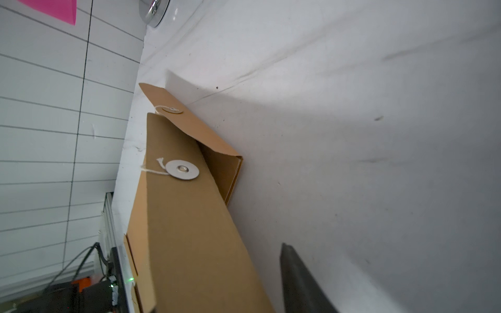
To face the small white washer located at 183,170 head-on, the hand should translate 48 millimeters to the left and 17 millimeters up.
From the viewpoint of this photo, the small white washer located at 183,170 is 139 millimeters away.
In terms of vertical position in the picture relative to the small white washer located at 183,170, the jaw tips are further down.
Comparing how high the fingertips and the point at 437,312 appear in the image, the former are higher.
